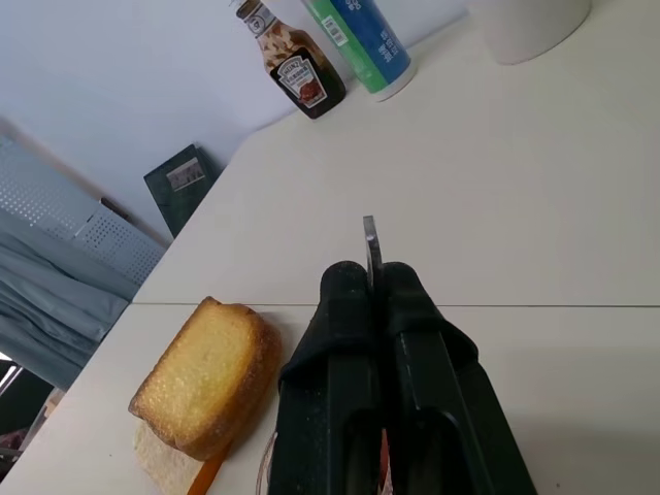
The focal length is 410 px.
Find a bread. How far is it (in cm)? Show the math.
Location: (209, 381)
Edges: (165, 443), (256, 314)
Size in pixels = √((256 − 165)² + (443 − 314)²) = 158 px
Actual size ≈ 10.5 cm
Depth = focal length × actual size ÷ size in pixels = 410 × 10.5 ÷ 158 = 27.2 cm
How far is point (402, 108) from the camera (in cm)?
42.5
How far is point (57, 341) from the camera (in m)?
1.25
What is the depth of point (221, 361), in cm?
29.1
